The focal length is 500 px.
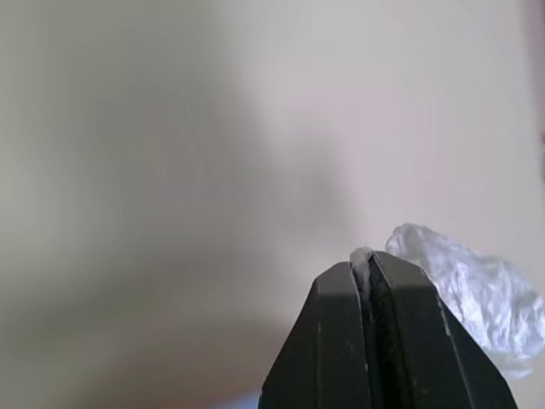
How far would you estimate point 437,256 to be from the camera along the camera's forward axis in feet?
0.37

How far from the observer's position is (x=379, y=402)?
0.06 metres

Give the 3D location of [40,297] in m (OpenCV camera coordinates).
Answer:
(-0.062, 0.025, 0.135)

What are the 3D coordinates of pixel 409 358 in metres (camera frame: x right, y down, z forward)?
(0.018, 0.020, 0.063)

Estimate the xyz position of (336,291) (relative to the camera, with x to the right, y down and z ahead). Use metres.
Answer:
(0.010, 0.014, 0.078)

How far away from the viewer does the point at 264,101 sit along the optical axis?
0.641 feet

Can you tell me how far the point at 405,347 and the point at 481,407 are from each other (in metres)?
0.01

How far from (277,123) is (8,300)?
11.4cm

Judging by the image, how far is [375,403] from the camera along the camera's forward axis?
0.06 meters

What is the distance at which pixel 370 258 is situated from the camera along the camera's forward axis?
0.292 ft

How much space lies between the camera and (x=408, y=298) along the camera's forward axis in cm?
7.1

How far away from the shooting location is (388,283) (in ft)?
0.25

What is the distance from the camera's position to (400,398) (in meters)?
0.06

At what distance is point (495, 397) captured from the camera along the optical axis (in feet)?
0.20
